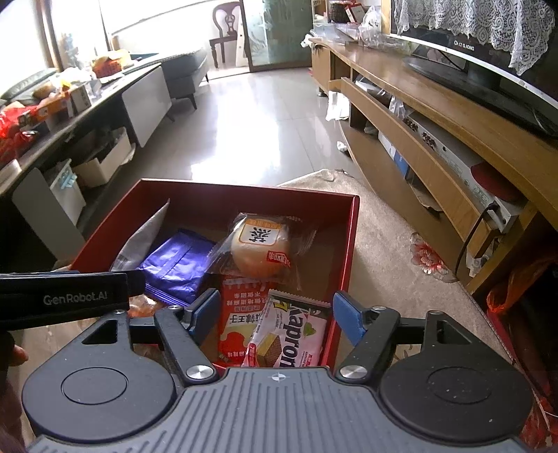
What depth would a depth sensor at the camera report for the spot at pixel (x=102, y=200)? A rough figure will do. about 687mm
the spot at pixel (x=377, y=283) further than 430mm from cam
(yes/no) no
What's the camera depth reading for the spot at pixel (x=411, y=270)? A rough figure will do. about 254mm
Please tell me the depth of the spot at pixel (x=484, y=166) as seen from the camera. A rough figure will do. about 293mm
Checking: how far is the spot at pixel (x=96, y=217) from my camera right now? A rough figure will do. about 666mm
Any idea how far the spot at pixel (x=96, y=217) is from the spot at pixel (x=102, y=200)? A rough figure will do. about 61mm
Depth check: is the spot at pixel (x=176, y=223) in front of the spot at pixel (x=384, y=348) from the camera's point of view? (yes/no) no
